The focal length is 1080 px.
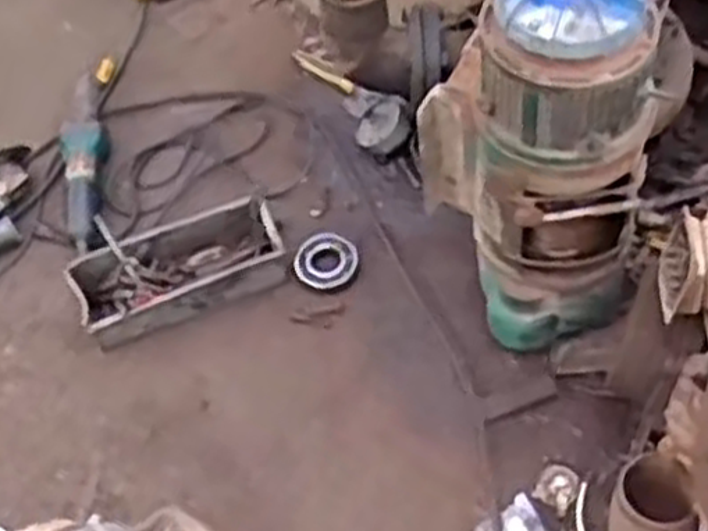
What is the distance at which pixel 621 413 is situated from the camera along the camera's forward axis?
57.53 inches

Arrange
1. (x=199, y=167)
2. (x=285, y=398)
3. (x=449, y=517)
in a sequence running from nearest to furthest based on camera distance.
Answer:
(x=449, y=517)
(x=285, y=398)
(x=199, y=167)

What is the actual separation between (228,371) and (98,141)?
45.7 cm

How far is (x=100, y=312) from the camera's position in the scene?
1.629 m

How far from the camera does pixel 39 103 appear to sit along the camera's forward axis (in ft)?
6.365

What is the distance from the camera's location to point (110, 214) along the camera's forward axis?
1.767 meters

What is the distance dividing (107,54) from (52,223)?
0.373 meters

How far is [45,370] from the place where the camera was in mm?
1611

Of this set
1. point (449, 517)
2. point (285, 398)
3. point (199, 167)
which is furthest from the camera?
point (199, 167)

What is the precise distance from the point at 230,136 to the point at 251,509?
2.290ft

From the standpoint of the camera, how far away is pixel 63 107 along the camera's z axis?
189.6cm

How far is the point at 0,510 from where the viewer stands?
151.0cm

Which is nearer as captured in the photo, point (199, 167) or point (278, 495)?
point (278, 495)

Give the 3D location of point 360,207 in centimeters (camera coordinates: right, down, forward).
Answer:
(1.1, -9.0, 170.3)

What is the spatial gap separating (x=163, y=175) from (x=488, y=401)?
692 millimetres

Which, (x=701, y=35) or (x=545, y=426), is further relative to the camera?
(x=701, y=35)

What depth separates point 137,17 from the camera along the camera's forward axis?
2036 mm

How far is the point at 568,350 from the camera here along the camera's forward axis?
1521mm

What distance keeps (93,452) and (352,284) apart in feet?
1.456

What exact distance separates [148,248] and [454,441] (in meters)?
0.541

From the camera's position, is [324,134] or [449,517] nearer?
[449,517]

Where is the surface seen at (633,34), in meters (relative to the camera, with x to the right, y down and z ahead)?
(0.297, -0.247, 1.133)

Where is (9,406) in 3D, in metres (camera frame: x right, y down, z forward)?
(-0.491, 0.202, 1.598)
